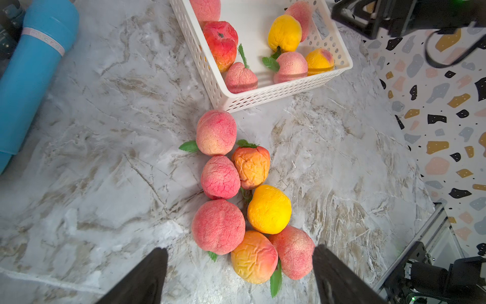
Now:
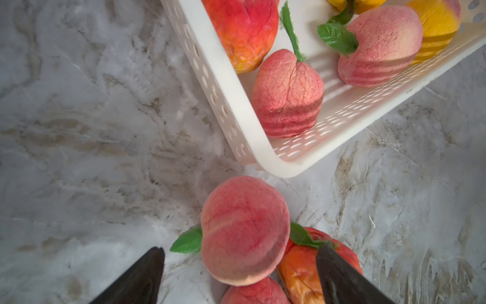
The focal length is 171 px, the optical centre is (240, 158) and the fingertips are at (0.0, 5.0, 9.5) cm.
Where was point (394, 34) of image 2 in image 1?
[291, 62]
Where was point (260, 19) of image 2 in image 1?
[227, 48]
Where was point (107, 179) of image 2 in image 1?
[152, 109]
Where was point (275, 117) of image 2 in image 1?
[233, 88]
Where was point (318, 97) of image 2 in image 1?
[253, 82]
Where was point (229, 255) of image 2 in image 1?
[209, 132]
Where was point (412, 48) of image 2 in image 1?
[301, 69]
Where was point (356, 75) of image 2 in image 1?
[279, 81]
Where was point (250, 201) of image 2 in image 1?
[220, 114]
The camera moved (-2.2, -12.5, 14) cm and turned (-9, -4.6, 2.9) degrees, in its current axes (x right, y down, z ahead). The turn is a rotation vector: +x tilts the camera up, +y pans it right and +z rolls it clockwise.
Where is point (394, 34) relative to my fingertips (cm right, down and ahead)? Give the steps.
In image 1: (291, 62)
Lens distortion: small
Corrected for the turn = (291, 62) rotated by (9, 4.6, -2.9) degrees = (307, 16)
Shift in x = 307 - 394 = -87 px
Pixels from centre = 307 - 240 = 67 px
Depth = (focal length × move right - pixels from centre × move ahead) / shift = (171 × (-2.2) - 67 × 14) / (-87) = (-376.2 - 938) / (-87) = -1314.2 / (-87) = 15.1 cm
Right of the camera ≈ 13.6 cm
Down from the camera ≈ -10.3 cm
From the fingertips = (right, down, depth) - fingertips = (13.6, -10.3, 15.1) - (0.0, 5.0, 9.5) = (13.6, -15.3, 5.6) cm
If I closed now, would that point be between the fingertips? no
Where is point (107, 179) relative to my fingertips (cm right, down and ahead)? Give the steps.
In image 1: (152, 109)
Lens distortion: small, but non-square pixels can throw off triangulation
Depth ≈ 13.2 cm
Right of the camera = (x - centre x) × depth / focal length = (107 - 240) × 13.2 / 171 = -10.3 cm
Down from the camera = (y - centre y) × depth / focal length = (179 - 158) × 13.2 / 171 = 1.6 cm
From the fingertips = (right, down, depth) - fingertips = (-10.3, 1.6, 13.2) - (0.0, 5.0, 9.5) = (-10.3, -3.4, 3.7) cm
If I closed now, would that point be between the fingertips? no
